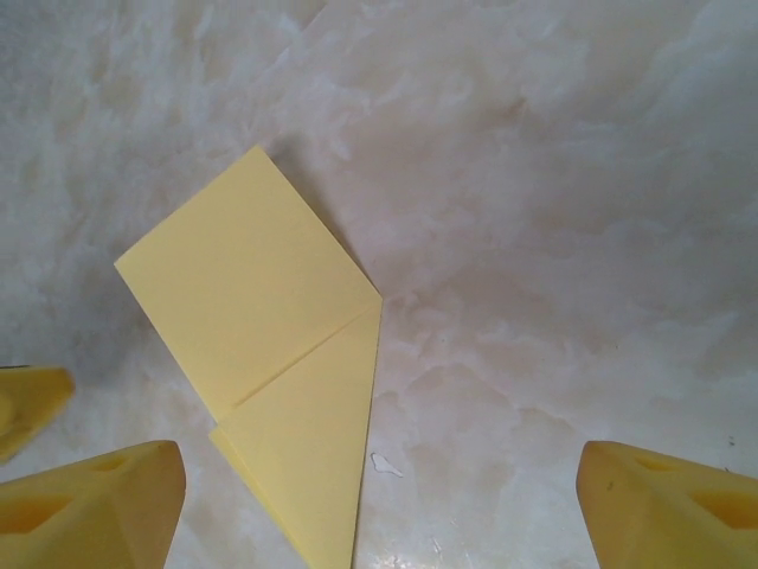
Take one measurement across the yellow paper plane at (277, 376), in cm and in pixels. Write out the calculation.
Physical size: about 9.3 cm
Opposite edges: (218, 422), (379, 298)
Size in pixels = sqrt((379 - 218)^2 + (422 - 298)^2) = 203 px
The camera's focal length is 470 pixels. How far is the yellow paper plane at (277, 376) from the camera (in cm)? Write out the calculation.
Distance from the camera = focal length * physical size / size in pixels = 470 * 9.3 / 203 = 21.5 cm
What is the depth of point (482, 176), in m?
0.187
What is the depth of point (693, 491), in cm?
7.0
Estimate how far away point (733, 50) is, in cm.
14.3
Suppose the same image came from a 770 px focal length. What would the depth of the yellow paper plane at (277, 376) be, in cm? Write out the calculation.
Distance from the camera = focal length * physical size / size in pixels = 770 * 9.3 / 203 = 35.3 cm
